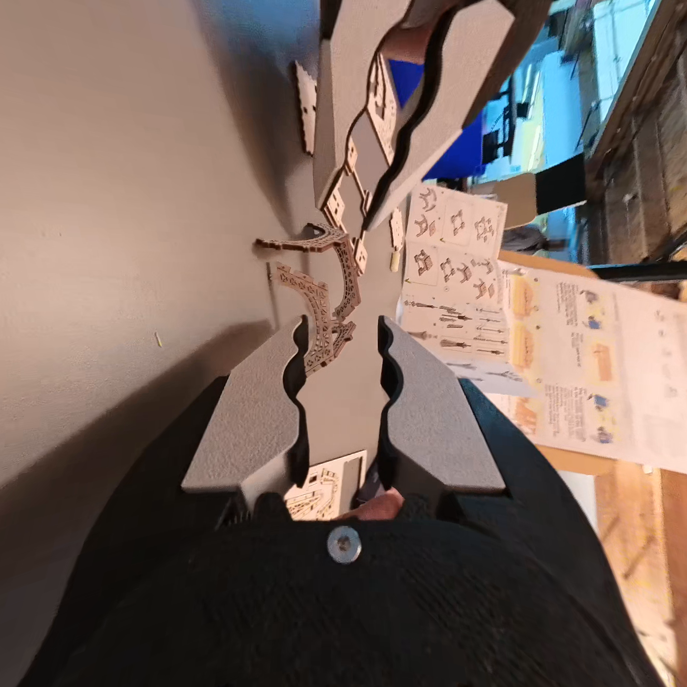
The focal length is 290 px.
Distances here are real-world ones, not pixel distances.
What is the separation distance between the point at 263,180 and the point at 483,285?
0.389m

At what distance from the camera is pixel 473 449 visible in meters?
0.070

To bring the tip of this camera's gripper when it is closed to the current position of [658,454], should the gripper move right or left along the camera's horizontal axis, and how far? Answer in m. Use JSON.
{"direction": "right", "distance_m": 0.457}

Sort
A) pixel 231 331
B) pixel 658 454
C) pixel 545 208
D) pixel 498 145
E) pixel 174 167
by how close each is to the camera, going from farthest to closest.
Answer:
pixel 498 145
pixel 545 208
pixel 658 454
pixel 231 331
pixel 174 167

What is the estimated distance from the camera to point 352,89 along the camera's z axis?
126 mm

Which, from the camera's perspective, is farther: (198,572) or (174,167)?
(174,167)

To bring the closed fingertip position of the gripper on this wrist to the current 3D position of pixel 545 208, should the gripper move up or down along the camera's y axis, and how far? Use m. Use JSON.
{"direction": "up", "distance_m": 0.775}

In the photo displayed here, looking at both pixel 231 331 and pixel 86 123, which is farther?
pixel 231 331

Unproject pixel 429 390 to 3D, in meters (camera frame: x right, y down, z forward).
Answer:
(0.026, 0.014, 0.087)

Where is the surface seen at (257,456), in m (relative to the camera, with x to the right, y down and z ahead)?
(-0.020, 0.027, 0.068)

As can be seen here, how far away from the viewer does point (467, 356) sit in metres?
0.410

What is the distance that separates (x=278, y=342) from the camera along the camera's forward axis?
0.109 meters

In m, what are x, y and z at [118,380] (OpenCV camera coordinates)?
(-0.071, 0.012, 0.090)

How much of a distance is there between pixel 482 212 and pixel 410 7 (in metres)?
0.404

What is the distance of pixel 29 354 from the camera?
72 mm

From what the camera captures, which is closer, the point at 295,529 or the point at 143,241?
the point at 295,529

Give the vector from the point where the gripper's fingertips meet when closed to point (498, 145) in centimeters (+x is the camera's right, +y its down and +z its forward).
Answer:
(213.6, -270.2, 380.8)

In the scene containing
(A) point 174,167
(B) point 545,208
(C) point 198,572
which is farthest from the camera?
(B) point 545,208

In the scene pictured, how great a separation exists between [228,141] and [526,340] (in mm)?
474

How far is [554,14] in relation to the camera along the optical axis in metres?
4.790

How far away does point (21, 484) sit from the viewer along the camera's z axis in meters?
0.071

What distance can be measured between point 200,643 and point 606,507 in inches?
280.67

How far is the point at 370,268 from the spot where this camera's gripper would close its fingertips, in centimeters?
16.1

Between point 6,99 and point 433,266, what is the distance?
42.7 cm

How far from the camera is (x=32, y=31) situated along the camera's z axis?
2.84 inches

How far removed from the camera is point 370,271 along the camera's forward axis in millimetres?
302

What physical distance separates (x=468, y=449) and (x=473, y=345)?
380 millimetres
